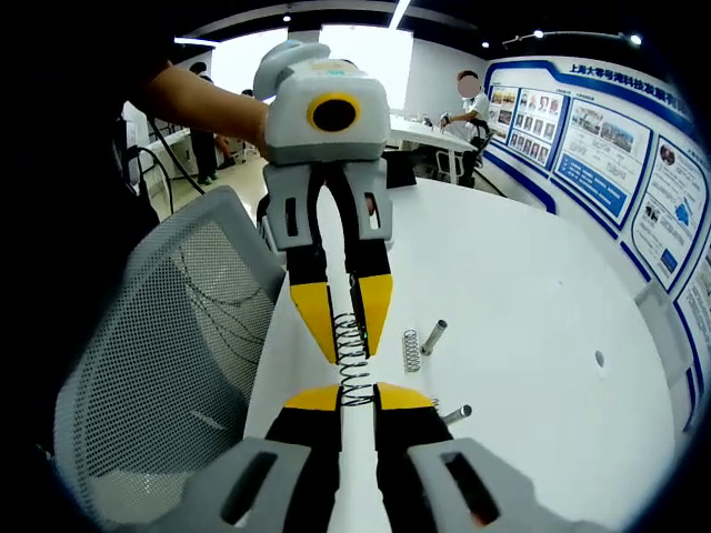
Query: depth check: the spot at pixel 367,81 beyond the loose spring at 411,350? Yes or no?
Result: No
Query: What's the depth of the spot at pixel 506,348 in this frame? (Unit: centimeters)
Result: The spot at pixel 506,348 appears at a camera distance of 27.9 centimeters.
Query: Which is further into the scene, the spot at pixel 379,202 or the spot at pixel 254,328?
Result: Given the spot at pixel 379,202 and the spot at pixel 254,328, the farther one from the lens is the spot at pixel 254,328.
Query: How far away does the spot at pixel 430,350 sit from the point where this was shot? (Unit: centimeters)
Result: The distance between the lens and the spot at pixel 430,350 is 26.4 centimeters.
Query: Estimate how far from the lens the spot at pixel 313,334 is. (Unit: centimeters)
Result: In camera coordinates, the spot at pixel 313,334 has a depth of 13.1 centimeters.
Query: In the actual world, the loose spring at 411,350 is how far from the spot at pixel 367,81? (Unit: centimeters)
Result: A straight line from the loose spring at 411,350 to the spot at pixel 367,81 would be 26.5 centimeters long.
